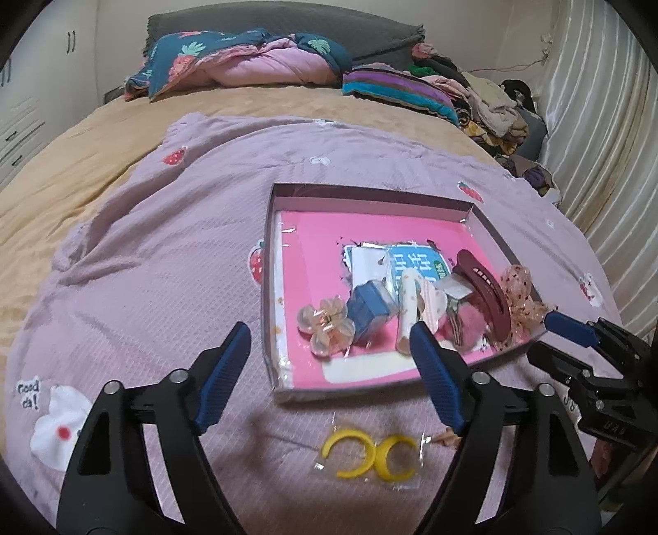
Prompt: Any idea how far the surface at [443, 158] is from the surface at [323, 84]?
Response: 33.3 inches

Prompt: Of the two, the surface at [137, 332] and the surface at [268, 87], which one is farther back?
Response: the surface at [268, 87]

Prompt: The surface at [342, 195] and the surface at [443, 158]: how much farther off is the second one?
Response: 9.8 inches

Prompt: dist the surface at [409, 121] to the surface at [342, 195]?
Response: 28.6 inches

Prompt: What's the camera depth reading for the surface at [409, 121]?
Response: 31.7 inches

Prompt: Compute the norm of the vector from the surface at [268, 87] to the surface at [372, 198].
Response: 39.0 inches

Prompt: Range to the surface at [323, 84]?
Response: 40.7 inches

Prompt: How far is the surface at [372, 198] from me, looking through this camera?
Response: 12.4 inches

